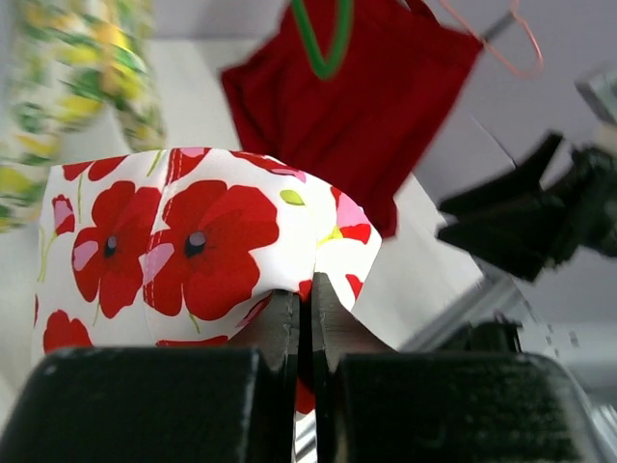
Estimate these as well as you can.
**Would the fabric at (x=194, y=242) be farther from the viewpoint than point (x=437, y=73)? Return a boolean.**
False

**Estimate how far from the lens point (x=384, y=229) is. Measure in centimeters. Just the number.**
68.7

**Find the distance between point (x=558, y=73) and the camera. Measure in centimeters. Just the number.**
65.7

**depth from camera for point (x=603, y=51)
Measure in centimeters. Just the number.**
60.5

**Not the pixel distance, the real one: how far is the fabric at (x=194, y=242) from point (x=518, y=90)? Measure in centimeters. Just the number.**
76.7

